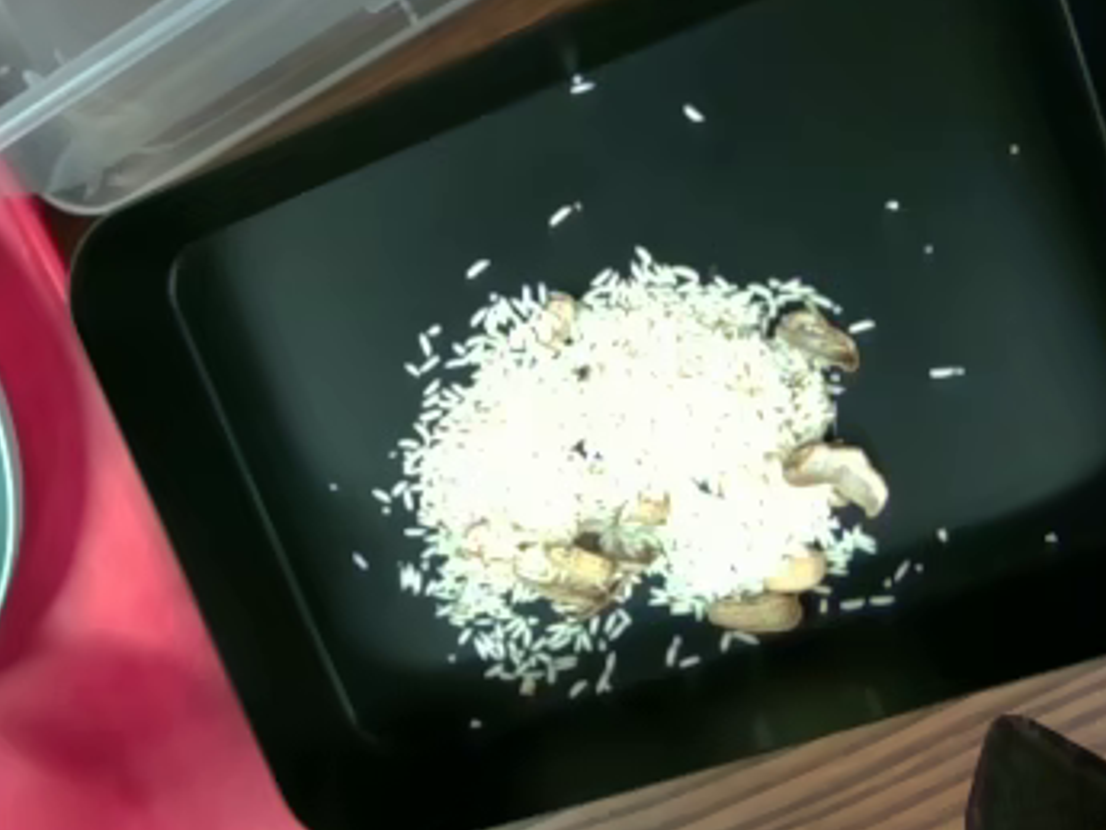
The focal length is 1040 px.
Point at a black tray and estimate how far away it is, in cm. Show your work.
Location: (940, 49)
Edges: (585, 12), (887, 716)
Apparent span = √((887 − 585)² + (716 − 12)²) = 766 px
Actual span ≈ 19.6 cm
Depth = focal length × actual span / apparent span = 1040 × 19.6 / 766 = 26.6 cm
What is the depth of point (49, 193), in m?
0.29
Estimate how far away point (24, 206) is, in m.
0.29
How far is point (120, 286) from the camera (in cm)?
28.0
